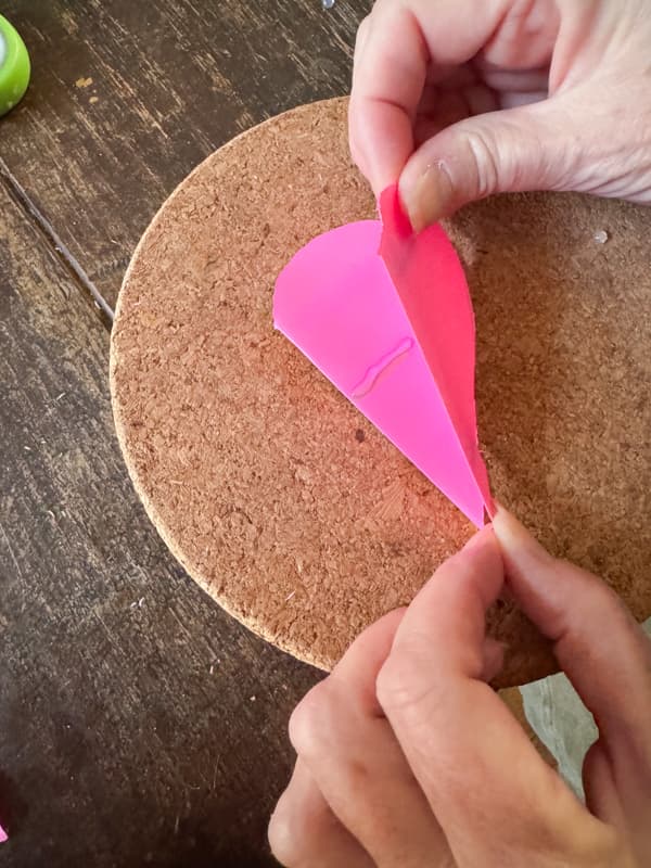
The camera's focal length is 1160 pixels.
the hot glue line seen at [381, 368] distance from viewpoint (cm) ... 32.2
depth to the pink paper seen at [394, 340] (cm) ... 32.2
Distance (the pink paper seen at [394, 340], the hot glue line seen at [381, 368]) (cm) ... 0.9
